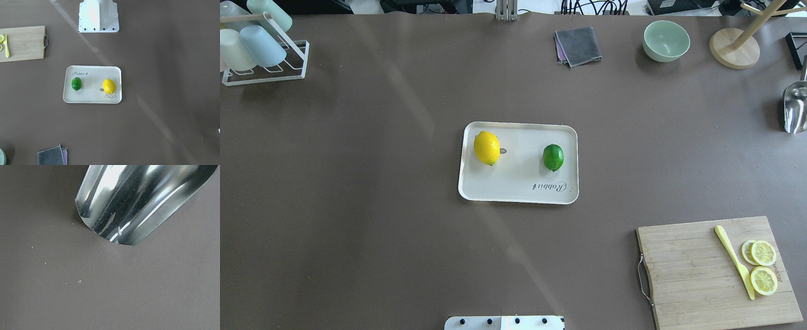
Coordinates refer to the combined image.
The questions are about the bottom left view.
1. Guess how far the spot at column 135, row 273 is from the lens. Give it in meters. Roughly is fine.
0.33 m
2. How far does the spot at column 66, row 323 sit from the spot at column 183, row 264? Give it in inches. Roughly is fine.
5 in
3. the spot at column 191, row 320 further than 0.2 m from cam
yep
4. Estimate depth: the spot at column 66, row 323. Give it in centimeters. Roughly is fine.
32 cm
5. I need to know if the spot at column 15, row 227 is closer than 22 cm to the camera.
nope
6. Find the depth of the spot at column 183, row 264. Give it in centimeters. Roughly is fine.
33 cm
